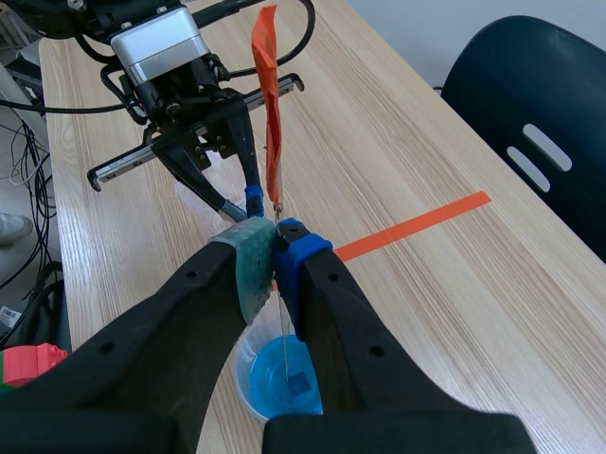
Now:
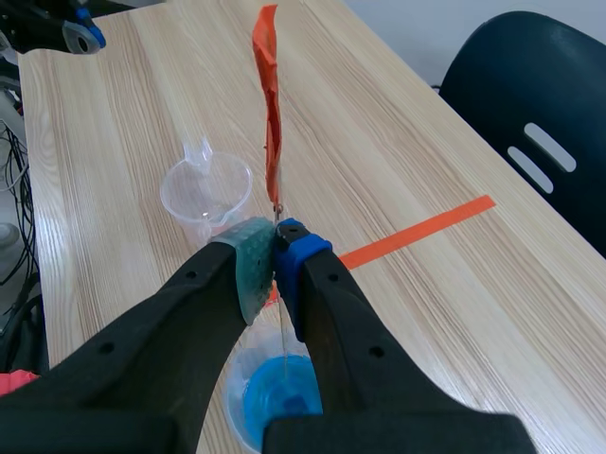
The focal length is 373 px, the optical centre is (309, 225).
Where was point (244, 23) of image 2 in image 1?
[254, 25]
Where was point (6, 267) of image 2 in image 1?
[20, 258]
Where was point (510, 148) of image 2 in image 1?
[510, 148]
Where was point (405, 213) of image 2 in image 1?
[405, 207]
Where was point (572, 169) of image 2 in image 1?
[568, 169]
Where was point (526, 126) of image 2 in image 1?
[525, 127]
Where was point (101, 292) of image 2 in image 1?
[118, 276]
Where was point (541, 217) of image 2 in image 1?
[534, 212]
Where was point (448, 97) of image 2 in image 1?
[449, 99]
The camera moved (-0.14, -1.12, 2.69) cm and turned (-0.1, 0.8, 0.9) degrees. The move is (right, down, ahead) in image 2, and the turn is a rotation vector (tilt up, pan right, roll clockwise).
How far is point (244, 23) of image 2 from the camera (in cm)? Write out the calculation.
In image 1: (254, 25)
Lens distortion: small
With the camera's turn undone = (254, 25) rotated by (0.1, -0.8, -0.9) degrees = (245, 25)
Shift in y = 25 - 23 = 2 px, too small to triangulate
Depth ≈ 69.4 cm
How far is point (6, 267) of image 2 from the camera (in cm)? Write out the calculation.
In image 1: (20, 258)
Lens distortion: small
With the camera's turn undone = (20, 258) rotated by (0.1, -0.8, -0.9) degrees = (12, 262)
Shift in x = 12 - 6 = 6 px, too small to triangulate
Depth ≈ 117.0 cm
